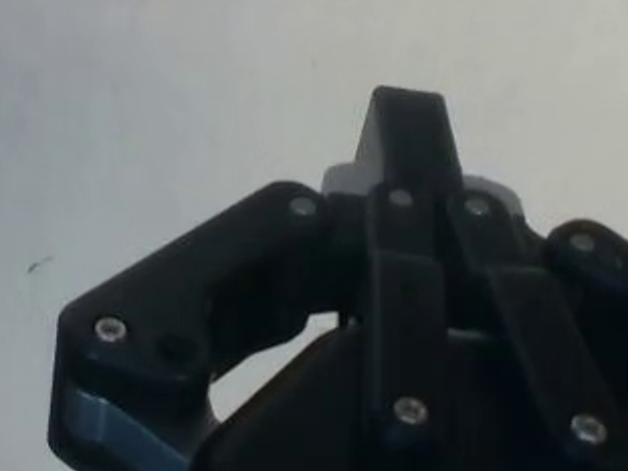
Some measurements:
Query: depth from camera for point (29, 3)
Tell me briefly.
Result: Estimated at 47.5 cm.
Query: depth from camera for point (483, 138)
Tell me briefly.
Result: Somewhere near 54.3 cm.
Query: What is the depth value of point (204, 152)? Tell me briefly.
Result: Close to 53.5 cm.
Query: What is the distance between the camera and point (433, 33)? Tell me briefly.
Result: Around 50.1 cm.
